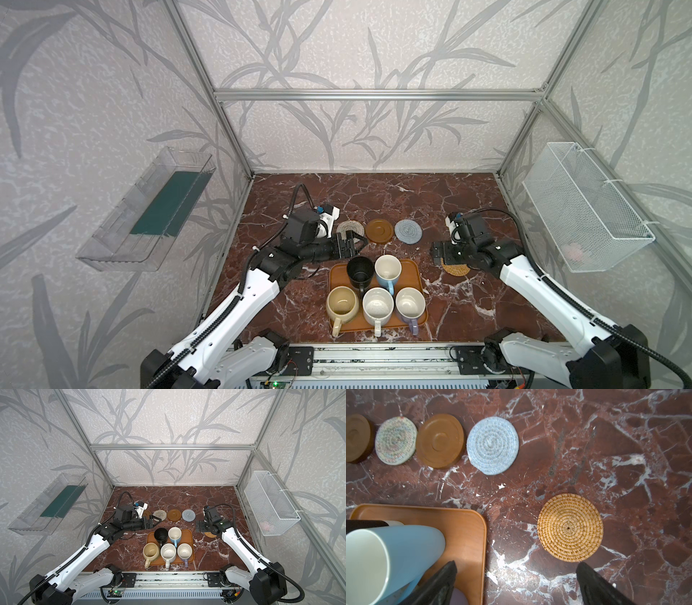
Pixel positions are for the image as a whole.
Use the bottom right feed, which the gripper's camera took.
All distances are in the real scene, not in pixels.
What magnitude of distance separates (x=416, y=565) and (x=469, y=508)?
0.109 meters

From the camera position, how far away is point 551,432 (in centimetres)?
22.9

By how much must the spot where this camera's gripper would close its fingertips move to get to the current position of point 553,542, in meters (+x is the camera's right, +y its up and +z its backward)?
(0.068, -0.021, -0.115)

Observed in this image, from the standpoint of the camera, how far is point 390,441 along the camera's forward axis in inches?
10.75

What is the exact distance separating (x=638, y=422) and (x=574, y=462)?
0.125m

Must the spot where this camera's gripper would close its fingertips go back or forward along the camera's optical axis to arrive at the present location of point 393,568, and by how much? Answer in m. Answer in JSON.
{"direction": "forward", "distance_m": 0.041}

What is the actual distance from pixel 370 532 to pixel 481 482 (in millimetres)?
156

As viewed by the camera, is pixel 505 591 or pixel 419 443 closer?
pixel 505 591

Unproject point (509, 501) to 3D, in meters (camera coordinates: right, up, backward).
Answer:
(-0.009, -0.006, -0.230)

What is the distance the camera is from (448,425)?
252 mm

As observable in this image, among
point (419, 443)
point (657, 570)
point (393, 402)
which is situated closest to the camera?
point (657, 570)

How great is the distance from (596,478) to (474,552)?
0.252 metres

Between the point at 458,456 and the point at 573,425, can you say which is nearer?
the point at 573,425

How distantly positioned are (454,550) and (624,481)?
324 millimetres

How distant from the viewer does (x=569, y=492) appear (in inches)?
8.53

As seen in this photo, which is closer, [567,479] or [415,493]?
[567,479]

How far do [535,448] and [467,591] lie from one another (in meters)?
0.276

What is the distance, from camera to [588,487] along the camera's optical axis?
21.3 cm

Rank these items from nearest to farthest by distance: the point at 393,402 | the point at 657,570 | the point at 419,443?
the point at 657,570 → the point at 419,443 → the point at 393,402

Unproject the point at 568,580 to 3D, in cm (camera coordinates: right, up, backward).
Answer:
(9.2, -13.0, -20.5)

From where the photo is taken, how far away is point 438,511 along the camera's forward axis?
0.244 metres

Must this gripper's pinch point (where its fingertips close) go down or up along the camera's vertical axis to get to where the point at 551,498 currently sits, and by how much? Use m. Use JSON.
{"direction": "up", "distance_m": 0.049}

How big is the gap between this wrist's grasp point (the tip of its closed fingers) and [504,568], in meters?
0.145

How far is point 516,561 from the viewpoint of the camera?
0.219 m

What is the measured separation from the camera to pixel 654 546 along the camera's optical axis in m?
0.191

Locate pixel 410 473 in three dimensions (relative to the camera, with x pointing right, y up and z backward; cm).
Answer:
(-22.5, 4.9, -26.6)

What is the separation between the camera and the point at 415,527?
0.195 metres
